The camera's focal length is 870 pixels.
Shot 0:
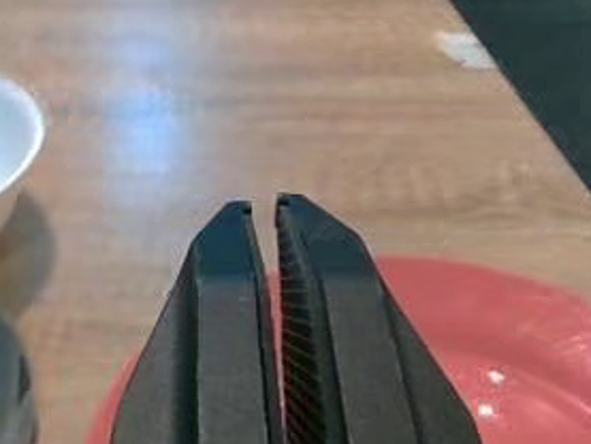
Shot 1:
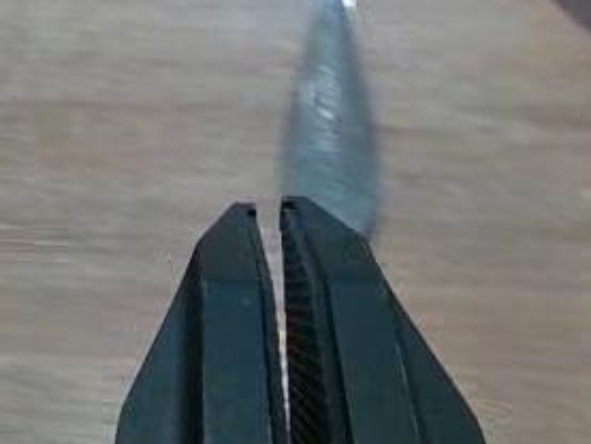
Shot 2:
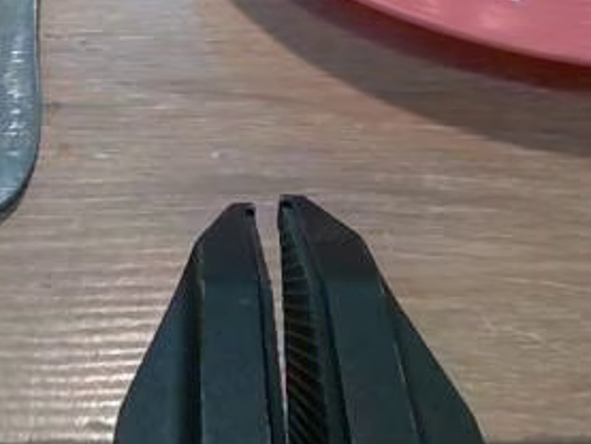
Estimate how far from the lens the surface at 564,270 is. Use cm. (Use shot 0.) Depth: 36cm.
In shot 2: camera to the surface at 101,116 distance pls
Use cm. It's roughly 19cm from the lens.
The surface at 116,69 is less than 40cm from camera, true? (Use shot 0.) No.
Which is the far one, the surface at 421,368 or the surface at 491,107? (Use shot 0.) The surface at 491,107 is farther.
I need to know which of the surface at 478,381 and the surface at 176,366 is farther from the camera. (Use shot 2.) The surface at 478,381 lies farther out.
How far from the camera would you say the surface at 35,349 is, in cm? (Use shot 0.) Around 30cm.
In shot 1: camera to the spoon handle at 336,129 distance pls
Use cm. 19cm.
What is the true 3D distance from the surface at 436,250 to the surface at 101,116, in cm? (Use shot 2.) It's about 8cm.
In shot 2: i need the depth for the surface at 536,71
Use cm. Close to 21cm.
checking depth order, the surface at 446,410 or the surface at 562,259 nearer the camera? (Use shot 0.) Looks like the surface at 446,410.
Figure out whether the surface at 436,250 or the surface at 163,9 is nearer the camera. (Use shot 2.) The surface at 436,250 is nearer the lens.
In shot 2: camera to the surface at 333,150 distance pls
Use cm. It's 19cm away.
